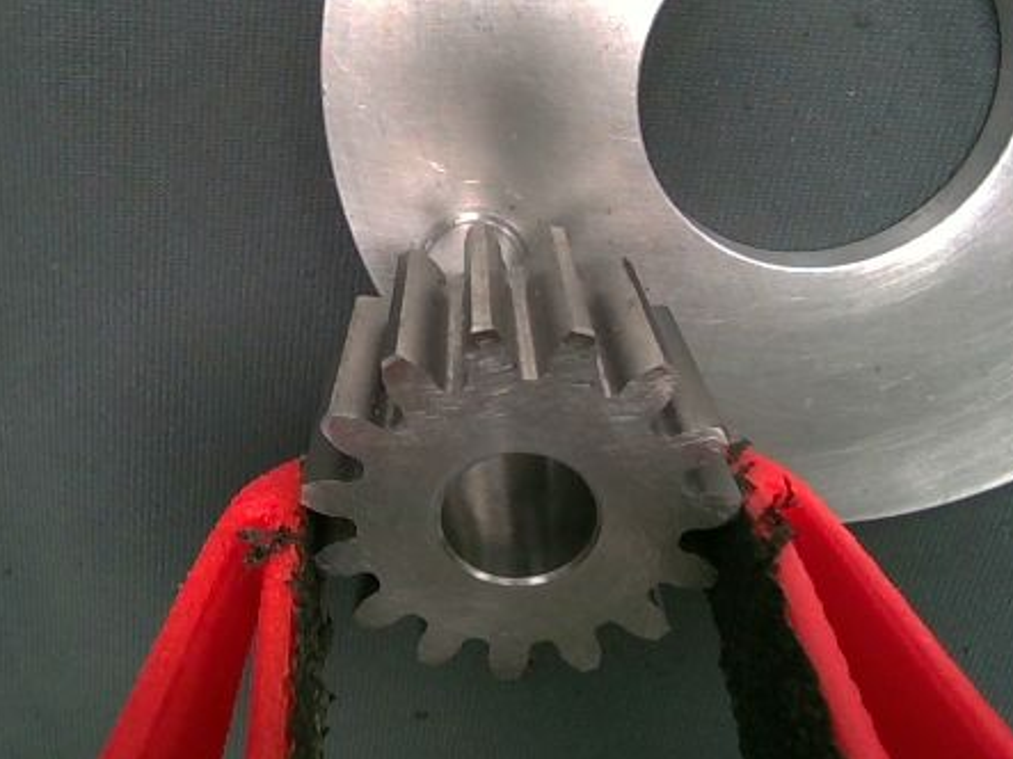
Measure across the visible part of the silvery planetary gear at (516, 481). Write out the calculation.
Physical size ≈ 4.7 cm
Opposite edges: (406, 254), (598, 651)
Size in the image = √((598 − 406)² + (651 − 254)²) = 441 px
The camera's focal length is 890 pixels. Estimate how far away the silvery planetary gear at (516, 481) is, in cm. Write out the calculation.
Distance from the camera = focal length × physical size ÷ size in the image = 890 × 4.7 ÷ 441 = 9.5 cm
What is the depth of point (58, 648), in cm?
16.7
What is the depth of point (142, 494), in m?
0.154
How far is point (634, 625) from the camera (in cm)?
8.7
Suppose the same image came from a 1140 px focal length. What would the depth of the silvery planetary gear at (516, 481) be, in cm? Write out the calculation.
Distance from the camera = focal length × physical size ÷ size in the image = 1140 × 4.7 ÷ 441 = 12.1 cm
